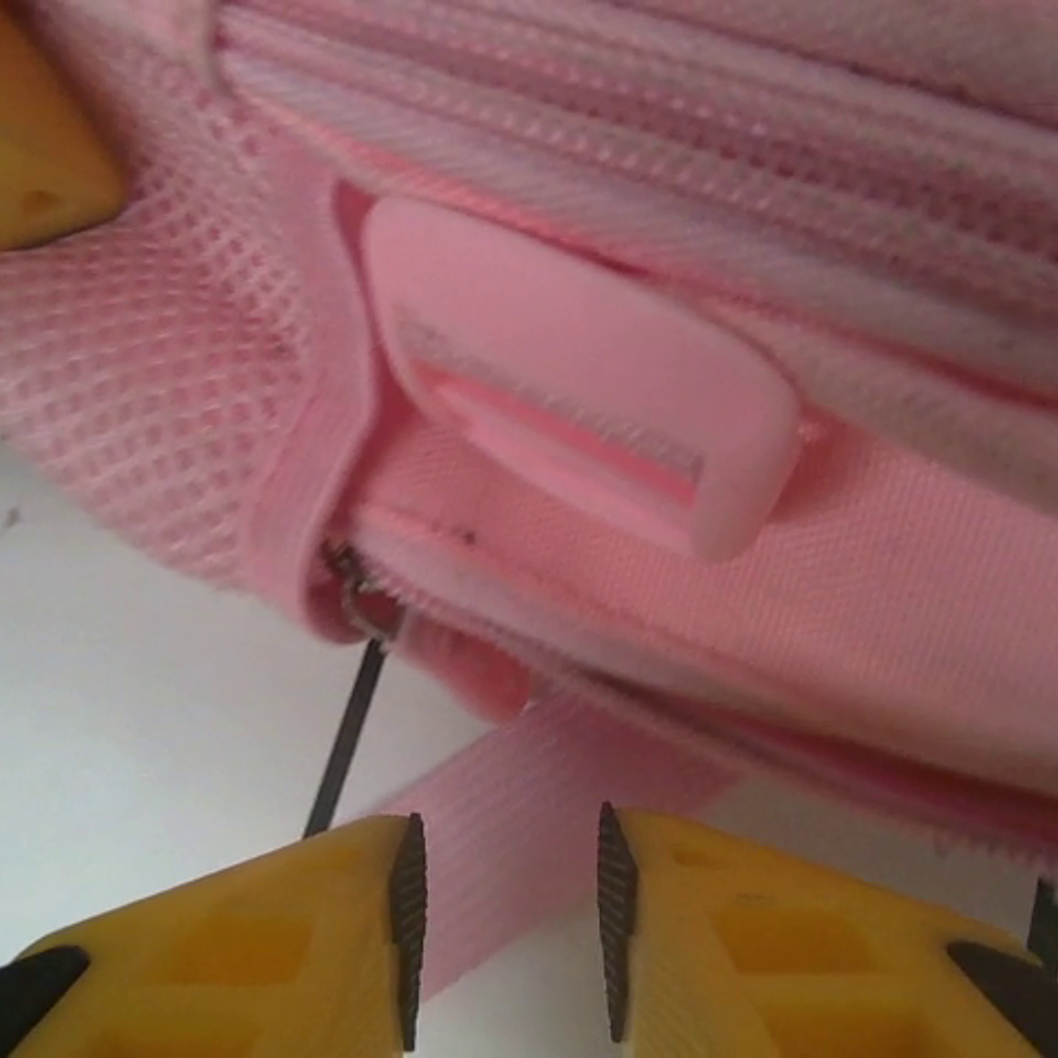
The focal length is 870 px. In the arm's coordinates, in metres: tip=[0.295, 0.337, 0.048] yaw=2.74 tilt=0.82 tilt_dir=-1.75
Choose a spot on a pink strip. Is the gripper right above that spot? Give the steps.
Pink strip: at (510, 805)
Where the gripper would land: (568, 852)
Offset right in the picture ≈ -0.009 m
Offset up in the picture ≈ 0.007 m
Picture right, in the arm's axes = (cos(yaw), sin(yaw)) = (cos(2.74), sin(2.74)) = (-0.920, 0.391)
Picture up, in the arm's axes = (-sin(yaw), cos(yaw)) = (-0.391, -0.920)
Move = offset right × picture right + offset up × picture up = -0.009 × (-0.920, 0.391) + 0.007 × (-0.391, -0.920) = (0.006, -0.010) m
New position = tip + move = (0.295, 0.337) + (0.006, -0.010) = (0.301, 0.327) m
Distance to move = √(0.006² + (-0.010)²) = 0.012 m
Lined up (within 0.02 m)? 0.012 < 0.02, so yes
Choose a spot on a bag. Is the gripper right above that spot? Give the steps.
Bag: at (702, 369)
Where the gripper would land: (568, 852)
Offset right in the picture ≈ 0.024 m
Offset up in the picture ≈ 0.036 m
Picture right, in the arm's axes = (cos(yaw), sin(yaw)) = (cos(2.74), sin(2.74)) = (-0.920, 0.391)
Picture up, in the arm's axes = (-sin(yaw), cos(yaw)) = (-0.391, -0.920)
Move = offset right × picture right + offset up × picture up = 0.024 × (-0.920, 0.391) + 0.036 × (-0.391, -0.920) = (-0.036, -0.024) m
New position = tip + move = (0.295, 0.337) + (-0.036, -0.024) = (0.259, 0.313) m
Distance to move = √((-0.036)² + (-0.024)²) = 0.043 m
Lined up (within 0.02 m)? 0.043 ≥ 0.02, so no
